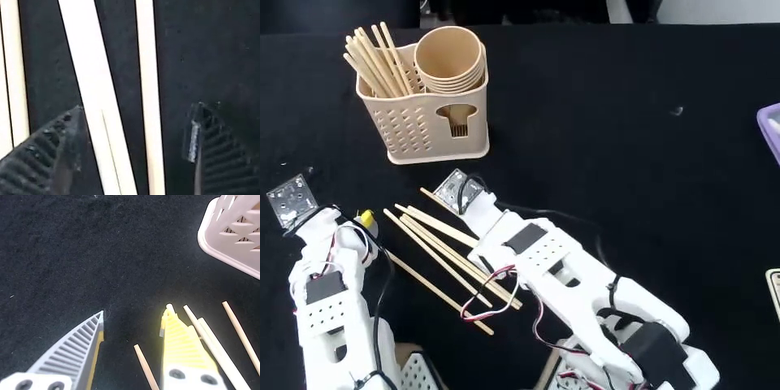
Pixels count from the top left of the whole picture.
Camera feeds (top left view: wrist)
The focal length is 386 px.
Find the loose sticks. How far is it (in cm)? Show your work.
Location: (82, 59)
Opposite edges: (77, 78), (109, 70)
Apparent span = √((109 - 77)² + (78 - 70)²) = 33 px
Physical span ≈ 1.2 cm
Distance = focal length × physical span / apparent span = 386 × 1.2 / 33 = 14.0 cm
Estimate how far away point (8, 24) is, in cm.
13.9
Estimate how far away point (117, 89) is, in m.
0.144
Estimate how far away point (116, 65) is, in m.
0.143
